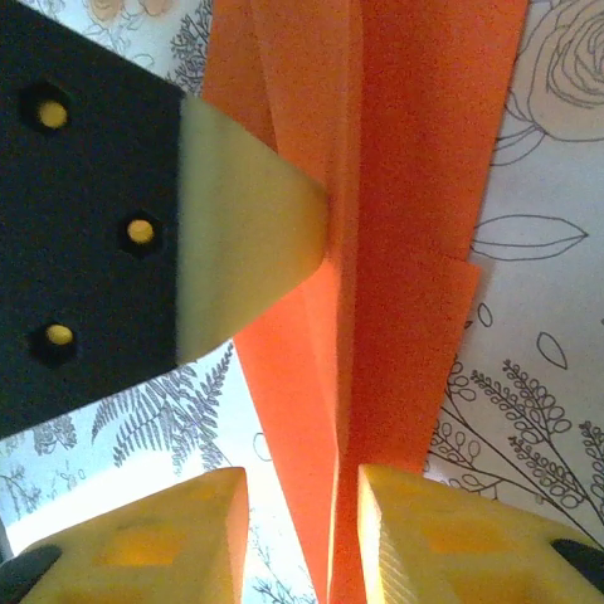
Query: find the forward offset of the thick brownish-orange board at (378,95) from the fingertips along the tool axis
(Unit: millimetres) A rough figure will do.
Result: 42
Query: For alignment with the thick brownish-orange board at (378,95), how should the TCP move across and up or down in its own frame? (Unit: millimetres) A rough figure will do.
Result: right 16, up 68
